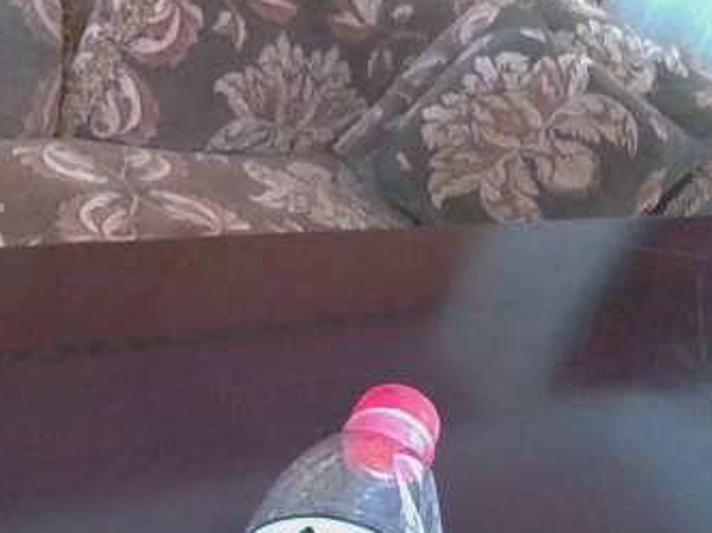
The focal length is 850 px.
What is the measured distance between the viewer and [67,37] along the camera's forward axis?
4.350 ft

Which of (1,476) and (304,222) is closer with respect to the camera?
(1,476)

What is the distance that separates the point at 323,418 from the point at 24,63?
3.596 feet

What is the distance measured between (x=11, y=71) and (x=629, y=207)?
0.909m

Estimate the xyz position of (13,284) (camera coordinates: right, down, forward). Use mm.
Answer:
(-147, 7, 352)

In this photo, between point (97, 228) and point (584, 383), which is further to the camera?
point (97, 228)

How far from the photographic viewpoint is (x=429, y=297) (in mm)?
445

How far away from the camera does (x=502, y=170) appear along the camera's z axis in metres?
1.254

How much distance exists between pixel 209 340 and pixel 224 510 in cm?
9.2

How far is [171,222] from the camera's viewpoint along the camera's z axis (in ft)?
3.902

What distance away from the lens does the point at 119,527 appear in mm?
270

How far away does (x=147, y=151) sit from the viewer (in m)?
1.337

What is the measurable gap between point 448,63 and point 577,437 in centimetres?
105.7

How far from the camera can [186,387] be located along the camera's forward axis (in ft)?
1.095

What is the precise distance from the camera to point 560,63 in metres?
1.284

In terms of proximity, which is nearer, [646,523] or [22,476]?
[22,476]

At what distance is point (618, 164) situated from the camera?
4.047ft

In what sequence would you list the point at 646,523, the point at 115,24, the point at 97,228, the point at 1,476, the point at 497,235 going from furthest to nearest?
the point at 115,24 > the point at 97,228 > the point at 497,235 > the point at 646,523 > the point at 1,476

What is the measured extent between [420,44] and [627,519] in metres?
1.285

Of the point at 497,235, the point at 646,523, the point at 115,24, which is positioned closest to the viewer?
the point at 646,523

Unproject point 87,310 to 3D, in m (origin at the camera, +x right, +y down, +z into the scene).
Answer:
(-0.115, 0.019, 0.353)

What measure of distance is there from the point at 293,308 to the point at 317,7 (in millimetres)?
1117

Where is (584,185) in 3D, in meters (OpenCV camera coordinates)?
(0.311, -0.108, 1.229)
